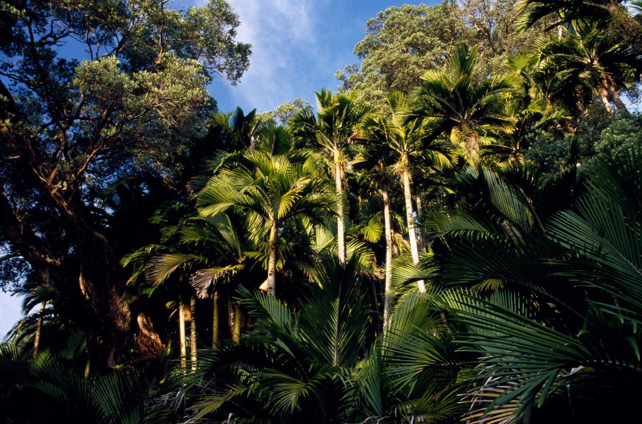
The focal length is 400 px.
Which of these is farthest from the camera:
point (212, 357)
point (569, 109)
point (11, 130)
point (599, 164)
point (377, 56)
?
point (377, 56)

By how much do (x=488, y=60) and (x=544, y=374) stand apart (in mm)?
21443

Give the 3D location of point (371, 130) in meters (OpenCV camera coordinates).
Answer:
(1.36, -2.20, 10.97)

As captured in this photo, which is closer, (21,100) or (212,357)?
(212,357)

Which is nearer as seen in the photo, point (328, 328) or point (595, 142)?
point (328, 328)

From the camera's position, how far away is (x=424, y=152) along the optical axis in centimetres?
1097

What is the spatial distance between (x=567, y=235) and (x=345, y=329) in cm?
248

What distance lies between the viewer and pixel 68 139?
1039 centimetres

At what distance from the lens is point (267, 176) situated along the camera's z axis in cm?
782

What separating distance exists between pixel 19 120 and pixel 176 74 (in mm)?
4038

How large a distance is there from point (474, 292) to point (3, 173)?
11.6 m

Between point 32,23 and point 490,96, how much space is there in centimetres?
1153

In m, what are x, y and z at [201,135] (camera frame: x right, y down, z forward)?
(-3.51, -2.23, 11.88)

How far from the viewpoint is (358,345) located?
468 centimetres

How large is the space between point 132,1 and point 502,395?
1320 centimetres

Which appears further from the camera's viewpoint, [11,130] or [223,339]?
[11,130]

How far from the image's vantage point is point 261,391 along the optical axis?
162 inches

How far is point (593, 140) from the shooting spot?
35.9 feet

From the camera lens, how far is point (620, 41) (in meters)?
8.95

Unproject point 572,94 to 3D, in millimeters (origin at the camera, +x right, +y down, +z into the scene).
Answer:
(6663, -3111, 10727)

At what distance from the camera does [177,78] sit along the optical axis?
11.6 m

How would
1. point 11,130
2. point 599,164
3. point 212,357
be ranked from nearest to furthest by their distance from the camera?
point 599,164, point 212,357, point 11,130

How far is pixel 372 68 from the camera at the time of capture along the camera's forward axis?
75.0 feet
